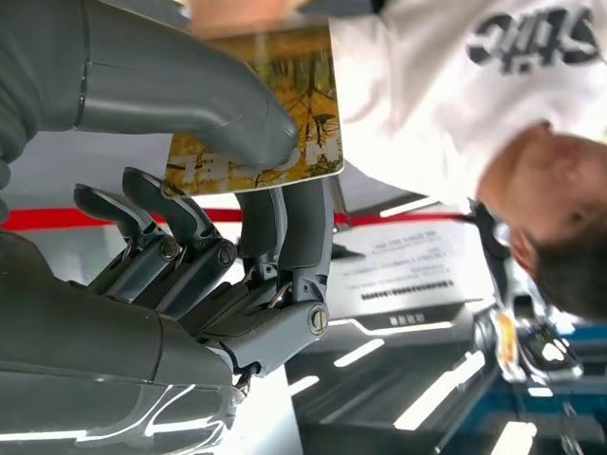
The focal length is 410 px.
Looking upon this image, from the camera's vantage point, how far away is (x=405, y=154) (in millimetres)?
618

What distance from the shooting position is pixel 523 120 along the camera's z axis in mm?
627

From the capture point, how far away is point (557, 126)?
25.30 inches

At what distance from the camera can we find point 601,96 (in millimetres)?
653

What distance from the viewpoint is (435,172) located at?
638 mm

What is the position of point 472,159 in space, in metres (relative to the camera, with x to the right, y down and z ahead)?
(0.256, -0.103, 0.630)

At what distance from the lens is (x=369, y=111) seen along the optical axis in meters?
0.585

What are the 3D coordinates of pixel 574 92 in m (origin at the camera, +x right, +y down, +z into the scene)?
(0.415, -0.208, 0.640)

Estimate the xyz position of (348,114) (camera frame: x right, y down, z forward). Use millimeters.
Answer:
(63, -160, 582)

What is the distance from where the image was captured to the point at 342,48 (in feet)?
1.819

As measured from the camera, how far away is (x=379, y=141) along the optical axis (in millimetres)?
603

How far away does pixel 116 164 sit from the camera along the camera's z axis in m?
2.876
